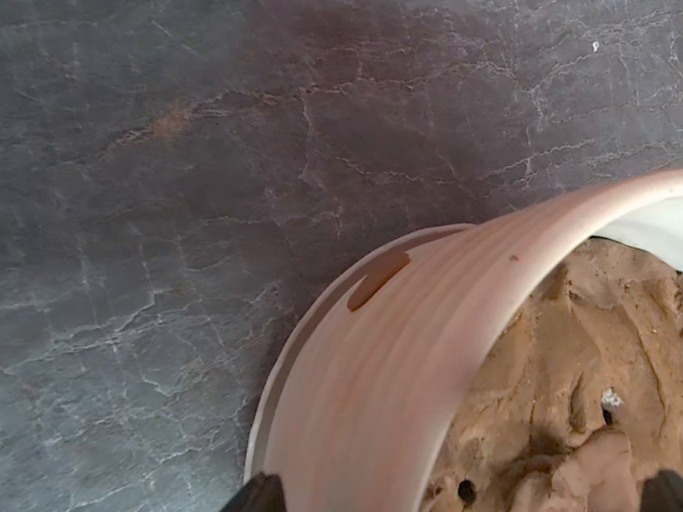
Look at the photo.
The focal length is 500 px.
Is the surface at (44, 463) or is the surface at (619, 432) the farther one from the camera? surface at (44, 463)
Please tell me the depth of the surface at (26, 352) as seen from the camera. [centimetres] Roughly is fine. 24
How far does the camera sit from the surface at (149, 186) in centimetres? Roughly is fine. 25
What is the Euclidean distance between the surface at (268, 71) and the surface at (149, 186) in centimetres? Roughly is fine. 8
